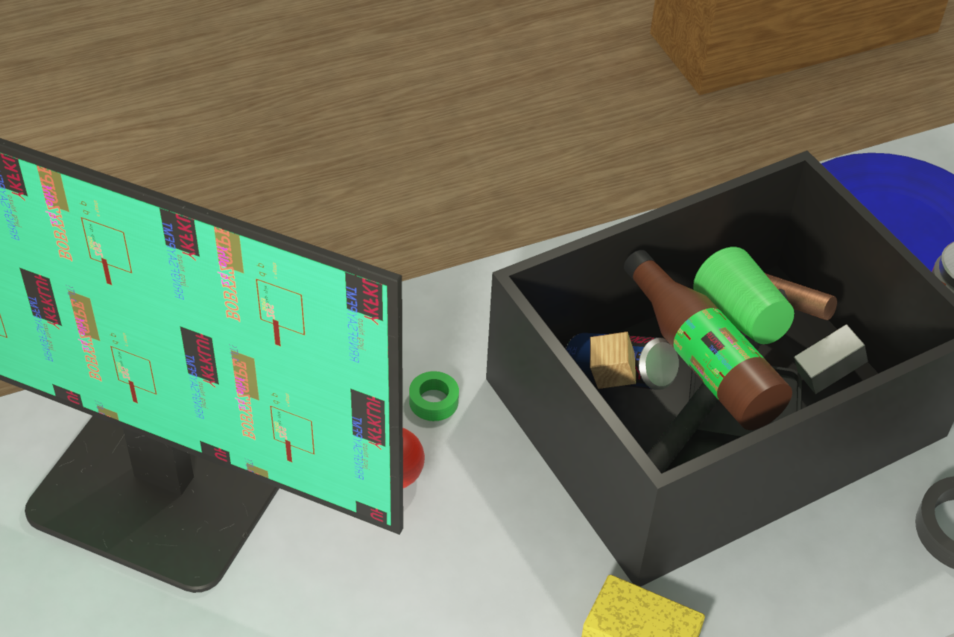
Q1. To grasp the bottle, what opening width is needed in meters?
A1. 0.06m

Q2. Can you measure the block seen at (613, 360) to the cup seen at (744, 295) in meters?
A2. 0.15m

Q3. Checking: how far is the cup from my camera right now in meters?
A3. 1.49m

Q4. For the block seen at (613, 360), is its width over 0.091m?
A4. no

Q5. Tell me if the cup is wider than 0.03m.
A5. yes

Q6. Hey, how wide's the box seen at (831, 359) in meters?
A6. 0.05m

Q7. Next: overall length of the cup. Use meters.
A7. 0.11m

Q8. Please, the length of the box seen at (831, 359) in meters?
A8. 0.07m

